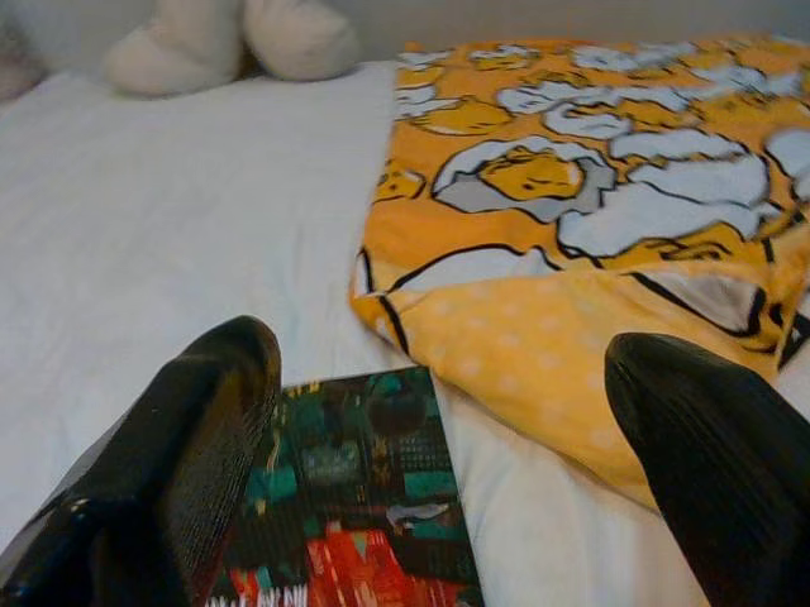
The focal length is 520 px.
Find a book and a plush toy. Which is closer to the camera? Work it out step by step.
Book: at (349, 521), depth: about 22.9 cm
Plush toy: at (186, 51), depth: about 95.8 cm
Comparison: 22.9 < 95.8
Closer to the camera: book
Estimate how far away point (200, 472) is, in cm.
6.6
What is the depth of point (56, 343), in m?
0.375
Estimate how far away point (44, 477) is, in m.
0.278
